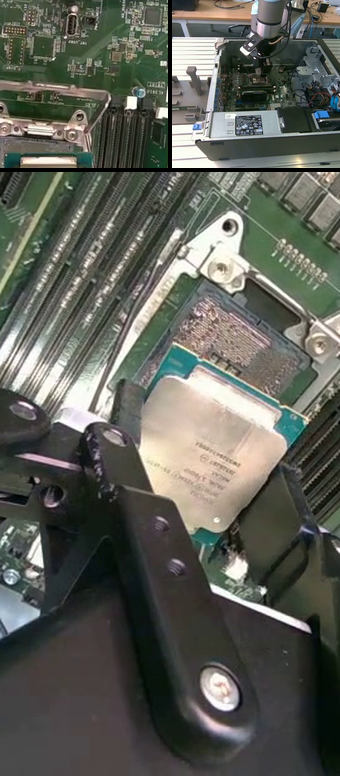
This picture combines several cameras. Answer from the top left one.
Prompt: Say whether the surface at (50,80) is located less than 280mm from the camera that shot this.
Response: Yes.

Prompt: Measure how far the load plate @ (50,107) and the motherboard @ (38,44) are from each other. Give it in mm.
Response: 45mm.

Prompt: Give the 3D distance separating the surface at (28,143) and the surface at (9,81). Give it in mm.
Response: 45mm.

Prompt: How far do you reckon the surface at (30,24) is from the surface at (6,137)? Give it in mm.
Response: 81mm.

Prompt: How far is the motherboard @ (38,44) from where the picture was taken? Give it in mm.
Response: 203mm.

